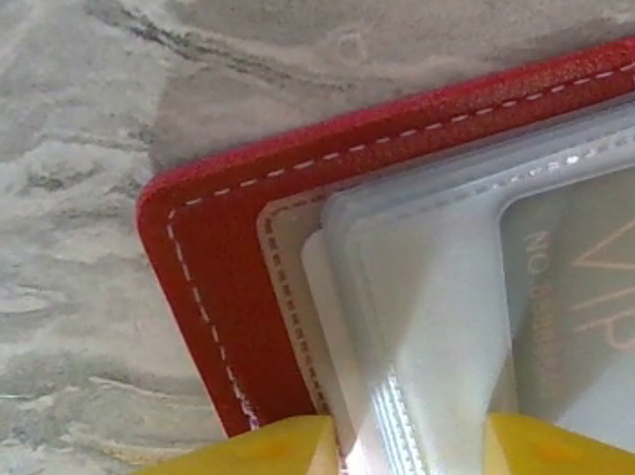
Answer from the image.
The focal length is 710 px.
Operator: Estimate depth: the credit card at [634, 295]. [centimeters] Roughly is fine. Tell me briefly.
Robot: That's 9 cm.
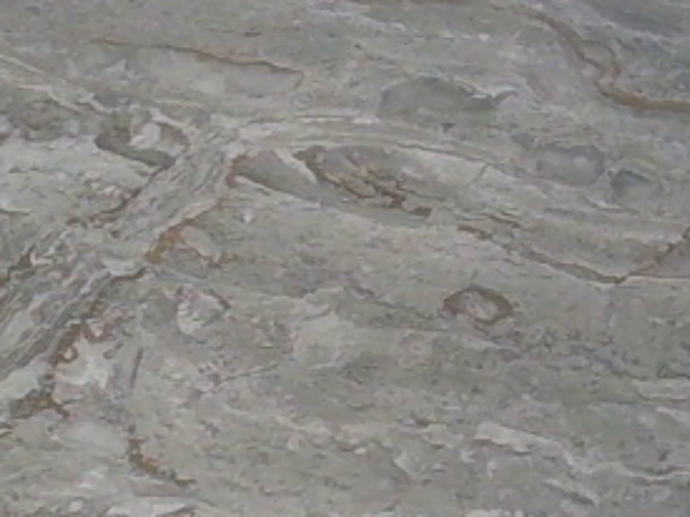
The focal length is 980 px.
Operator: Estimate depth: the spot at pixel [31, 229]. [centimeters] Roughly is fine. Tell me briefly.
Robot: That's 24 cm.
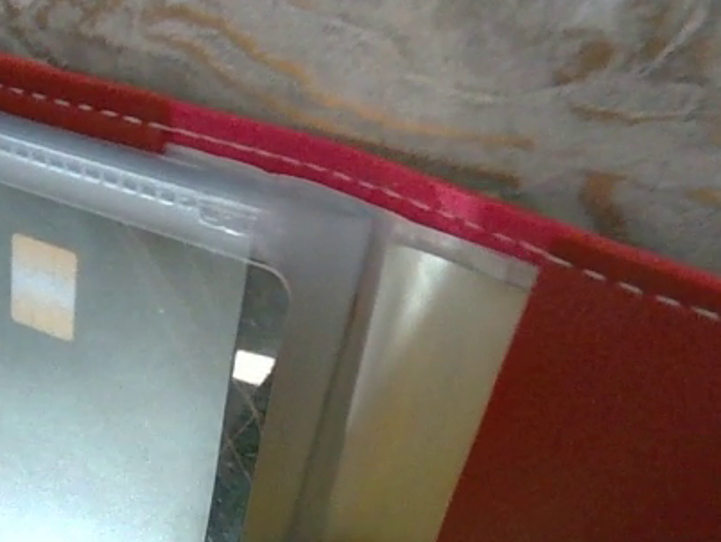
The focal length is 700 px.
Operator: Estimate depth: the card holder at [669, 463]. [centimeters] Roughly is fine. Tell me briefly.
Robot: That's 7 cm.
